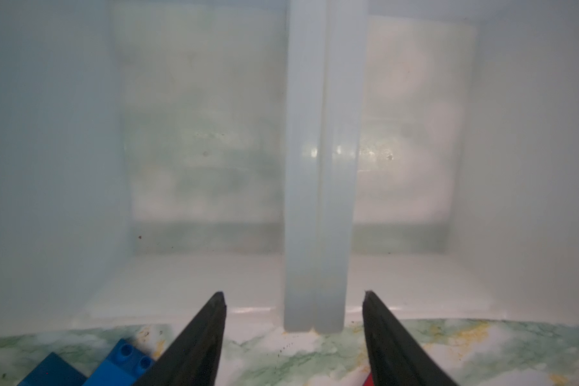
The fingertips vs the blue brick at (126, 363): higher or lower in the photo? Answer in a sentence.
In the photo, the fingertips appear higher than the blue brick at (126, 363).

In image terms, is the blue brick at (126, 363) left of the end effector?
Yes

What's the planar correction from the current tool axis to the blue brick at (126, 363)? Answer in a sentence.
Move 11.6 cm to the left and 8.8 cm down.

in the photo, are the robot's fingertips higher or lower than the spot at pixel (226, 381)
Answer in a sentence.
The robot's fingertips are higher in the photo.

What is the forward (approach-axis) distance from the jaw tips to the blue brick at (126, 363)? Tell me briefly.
Roughly 2.1 cm.

